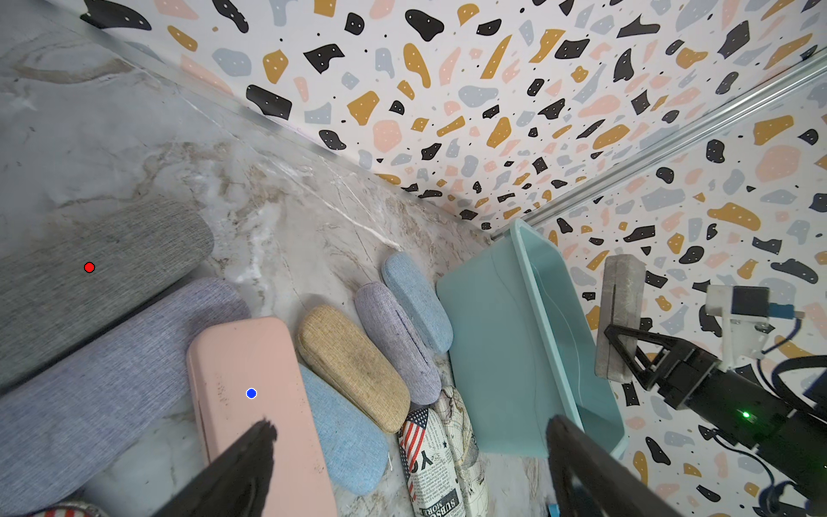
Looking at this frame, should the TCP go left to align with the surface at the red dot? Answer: yep
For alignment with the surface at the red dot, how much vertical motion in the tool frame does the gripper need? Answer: up by 5 millimeters
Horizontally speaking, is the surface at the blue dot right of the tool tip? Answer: nope
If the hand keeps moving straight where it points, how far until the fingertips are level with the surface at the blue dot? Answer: 84 millimeters
